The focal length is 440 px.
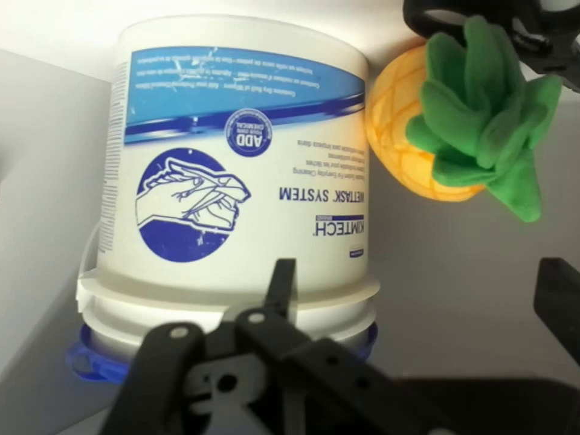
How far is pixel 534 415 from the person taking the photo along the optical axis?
81 millimetres

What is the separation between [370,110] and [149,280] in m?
0.145

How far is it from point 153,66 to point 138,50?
0.051 ft

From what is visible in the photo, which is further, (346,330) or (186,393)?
(346,330)

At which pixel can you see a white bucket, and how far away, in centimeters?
[253, 174], 21.9 centimeters

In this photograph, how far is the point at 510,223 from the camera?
1.224 feet

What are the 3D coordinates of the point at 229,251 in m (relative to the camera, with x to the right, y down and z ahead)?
(-0.029, 0.017, 0.219)

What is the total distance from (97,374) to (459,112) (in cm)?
22.4

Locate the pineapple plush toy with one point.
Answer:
(401, 127)

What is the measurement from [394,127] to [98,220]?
272 mm

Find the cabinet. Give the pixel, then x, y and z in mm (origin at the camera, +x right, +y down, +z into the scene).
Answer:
(17, 121), at (-187, -67, 323)

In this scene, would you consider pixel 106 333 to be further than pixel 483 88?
Yes

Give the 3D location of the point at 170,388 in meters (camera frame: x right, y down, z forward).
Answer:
(-0.024, 0.035, 0.092)

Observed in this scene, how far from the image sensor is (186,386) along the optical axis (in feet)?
0.325

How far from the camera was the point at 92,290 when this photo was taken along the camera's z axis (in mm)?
246

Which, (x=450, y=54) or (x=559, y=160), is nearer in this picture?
(x=450, y=54)

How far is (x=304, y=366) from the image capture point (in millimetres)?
89

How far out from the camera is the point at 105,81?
0.385 meters

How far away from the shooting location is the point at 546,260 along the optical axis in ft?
0.476

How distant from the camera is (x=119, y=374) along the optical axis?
0.233m
